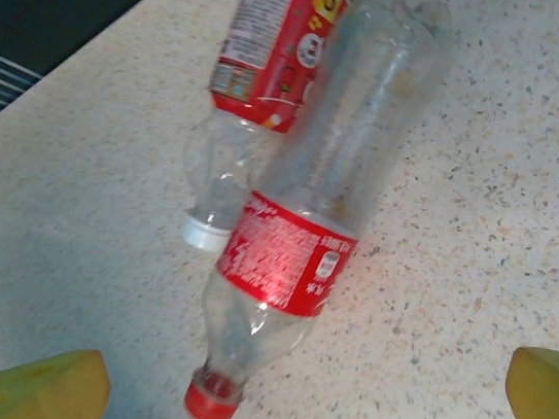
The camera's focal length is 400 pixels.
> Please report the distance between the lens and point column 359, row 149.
About 7.9 inches.
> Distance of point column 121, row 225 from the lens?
That's 13.7 inches.
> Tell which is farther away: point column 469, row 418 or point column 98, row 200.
Point column 98, row 200 is the farther one.
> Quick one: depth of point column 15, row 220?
Its depth is about 17.6 inches.
